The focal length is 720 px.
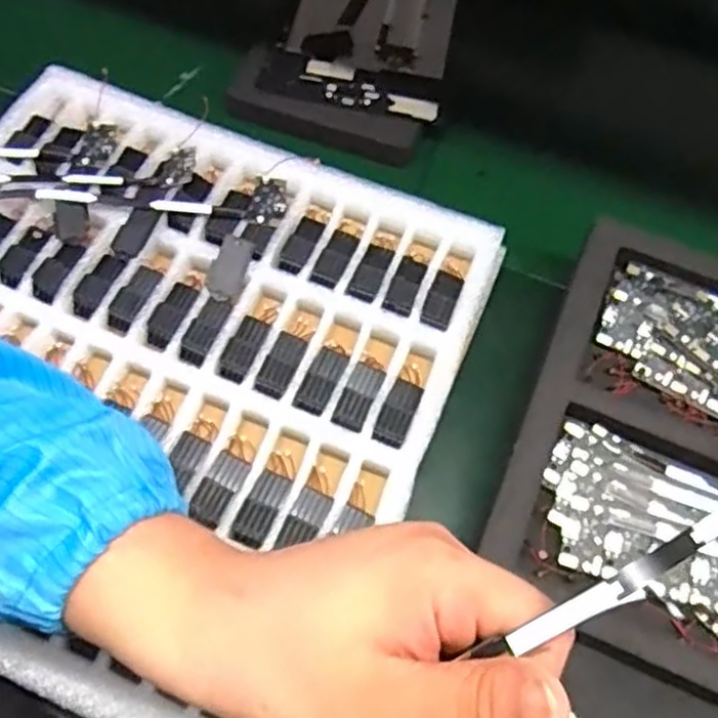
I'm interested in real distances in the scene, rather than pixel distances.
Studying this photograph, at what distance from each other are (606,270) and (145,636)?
0.342 meters

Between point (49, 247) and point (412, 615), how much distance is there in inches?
13.15

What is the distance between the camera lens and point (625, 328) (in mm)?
449

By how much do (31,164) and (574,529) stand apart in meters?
0.402

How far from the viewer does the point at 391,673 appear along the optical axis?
0.693 ft

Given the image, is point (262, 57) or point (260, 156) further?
point (262, 57)

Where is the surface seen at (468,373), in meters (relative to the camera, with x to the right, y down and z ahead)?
(0.079, 0.010, 0.522)

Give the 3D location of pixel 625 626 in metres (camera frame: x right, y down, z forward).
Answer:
(0.135, 0.136, 0.373)

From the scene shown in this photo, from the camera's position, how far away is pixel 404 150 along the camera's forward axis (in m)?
0.548

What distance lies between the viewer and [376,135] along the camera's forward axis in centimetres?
55.2

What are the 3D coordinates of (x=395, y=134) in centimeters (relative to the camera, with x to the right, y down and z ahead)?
(2.9, -17.5, 55.2)

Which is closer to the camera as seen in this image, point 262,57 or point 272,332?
point 272,332

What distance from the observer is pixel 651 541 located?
0.387 m

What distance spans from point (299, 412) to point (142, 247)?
0.146 meters

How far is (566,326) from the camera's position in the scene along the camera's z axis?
0.424 m

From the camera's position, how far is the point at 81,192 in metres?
0.450

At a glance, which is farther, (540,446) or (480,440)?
(480,440)

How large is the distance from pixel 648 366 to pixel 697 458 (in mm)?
60

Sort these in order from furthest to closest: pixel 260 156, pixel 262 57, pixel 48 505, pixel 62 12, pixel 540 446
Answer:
pixel 62 12
pixel 262 57
pixel 260 156
pixel 540 446
pixel 48 505

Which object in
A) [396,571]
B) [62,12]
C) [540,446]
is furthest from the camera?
[62,12]

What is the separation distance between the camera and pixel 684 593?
0.377m

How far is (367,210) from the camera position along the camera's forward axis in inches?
18.35

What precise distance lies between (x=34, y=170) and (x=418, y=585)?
385 millimetres
